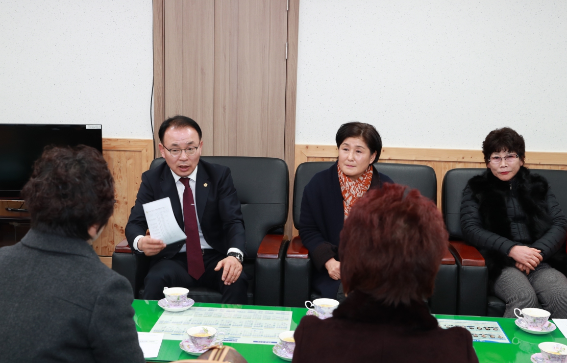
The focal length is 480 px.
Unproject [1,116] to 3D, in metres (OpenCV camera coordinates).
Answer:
(-1.97, -0.45, 3.37)

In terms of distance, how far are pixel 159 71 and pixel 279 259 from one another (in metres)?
1.69

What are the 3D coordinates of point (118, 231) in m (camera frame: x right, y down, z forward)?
(-1.18, 0.35, 3.44)

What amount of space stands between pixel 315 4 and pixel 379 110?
31.6 inches

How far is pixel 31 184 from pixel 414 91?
103 inches

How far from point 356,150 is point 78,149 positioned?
150 cm

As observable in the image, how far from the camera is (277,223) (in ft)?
8.86

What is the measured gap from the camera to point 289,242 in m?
2.57

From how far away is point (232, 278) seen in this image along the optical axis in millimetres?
2135

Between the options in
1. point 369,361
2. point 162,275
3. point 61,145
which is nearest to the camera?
point 369,361

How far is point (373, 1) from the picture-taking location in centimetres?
311

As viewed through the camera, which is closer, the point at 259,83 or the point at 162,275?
the point at 162,275

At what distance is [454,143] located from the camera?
10.4 feet

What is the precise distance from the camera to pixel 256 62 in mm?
3210

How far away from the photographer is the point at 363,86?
10.4 feet

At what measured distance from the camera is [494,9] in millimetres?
3069

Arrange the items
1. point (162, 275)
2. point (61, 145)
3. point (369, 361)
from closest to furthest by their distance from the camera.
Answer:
point (369, 361)
point (162, 275)
point (61, 145)

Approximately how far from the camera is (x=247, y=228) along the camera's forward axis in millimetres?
2689

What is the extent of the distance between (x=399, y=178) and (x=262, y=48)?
4.18 feet

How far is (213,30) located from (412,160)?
1.57 meters

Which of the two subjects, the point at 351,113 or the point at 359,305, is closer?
the point at 359,305

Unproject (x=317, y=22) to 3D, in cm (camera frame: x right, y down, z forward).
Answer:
(22, -104, 314)

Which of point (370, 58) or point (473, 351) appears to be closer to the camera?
point (473, 351)
